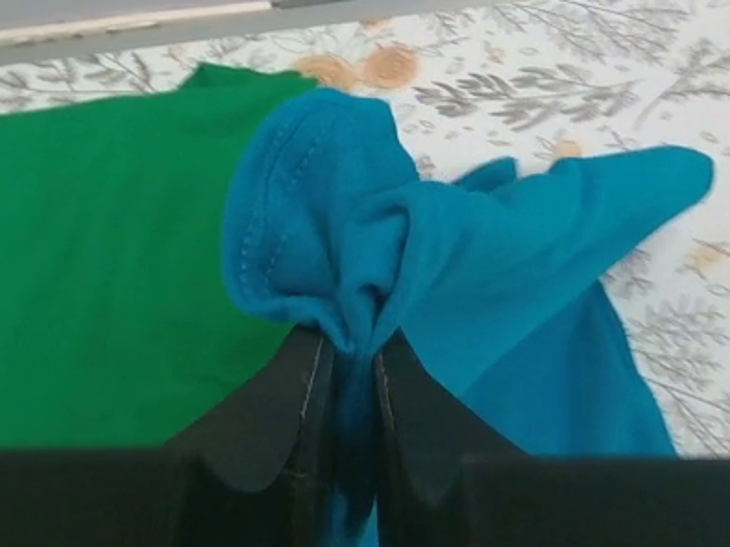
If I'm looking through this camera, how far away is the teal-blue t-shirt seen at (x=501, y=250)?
17.9 cm
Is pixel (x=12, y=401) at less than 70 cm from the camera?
Yes
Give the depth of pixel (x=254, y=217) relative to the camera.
12.9 cm
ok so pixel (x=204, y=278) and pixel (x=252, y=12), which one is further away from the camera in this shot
Pixel (x=252, y=12)
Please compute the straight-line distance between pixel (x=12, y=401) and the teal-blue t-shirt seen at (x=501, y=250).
25.3 cm
